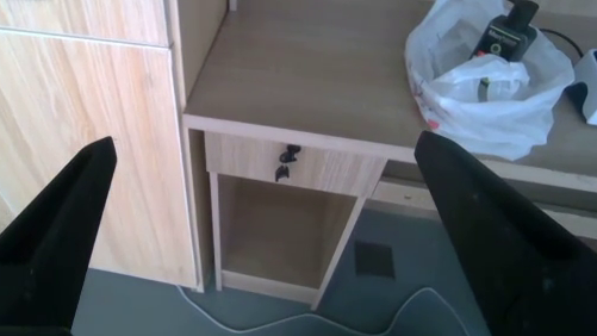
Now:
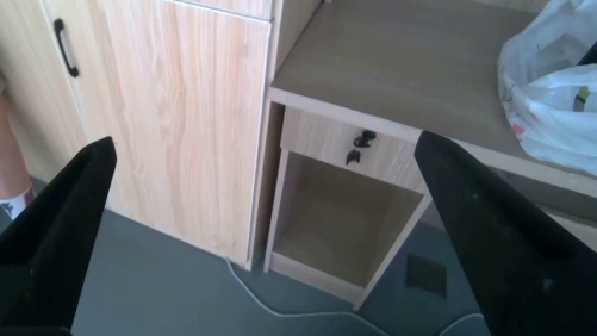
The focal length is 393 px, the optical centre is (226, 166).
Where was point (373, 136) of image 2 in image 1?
[298, 149]
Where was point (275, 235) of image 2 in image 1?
[221, 254]
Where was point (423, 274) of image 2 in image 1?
[371, 261]
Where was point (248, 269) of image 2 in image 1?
[201, 291]
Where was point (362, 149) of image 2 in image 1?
[290, 164]
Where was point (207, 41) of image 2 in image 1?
[106, 74]
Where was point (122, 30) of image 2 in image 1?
[7, 73]
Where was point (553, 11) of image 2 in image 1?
[445, 0]
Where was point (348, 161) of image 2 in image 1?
[278, 177]
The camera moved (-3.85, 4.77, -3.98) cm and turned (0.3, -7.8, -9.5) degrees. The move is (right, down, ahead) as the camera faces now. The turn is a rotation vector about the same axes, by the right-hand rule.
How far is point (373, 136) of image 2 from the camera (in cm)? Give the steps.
Match in image 1: (298, 149)
Lens distortion: small
Corrected for the turn = (298, 149) rotated by (-0.3, 7.8, 9.5) degrees = (357, 168)
Disparity in y = 168 - 136 = 32 px
Pixels from centre = 168 - 166 = 2 px
Depth = (focal length * move down - pixels from centre * move ahead) / disparity = (393 * 4.77 - 2 * (-3.98)) / 32 = (1874.61 - (-7.96)) / 32 = 1882.57 / 32 = 58.8 cm
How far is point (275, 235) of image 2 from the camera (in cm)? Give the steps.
Match in image 1: (221, 254)
Lens distortion: small
Corrected for the turn = (221, 254) rotated by (-0.3, 7.8, 9.5) degrees = (260, 259)
Disparity in y = 259 - 235 = 24 px
Pixels from centre = 259 - 166 = 93 px
Depth = (focal length * move down - pixels from centre * move ahead) / disparity = (393 * 4.77 - 93 * (-3.98)) / 24 = (1874.61 - (-370.14)) / 24 = 2244.75 / 24 = 93.5 cm
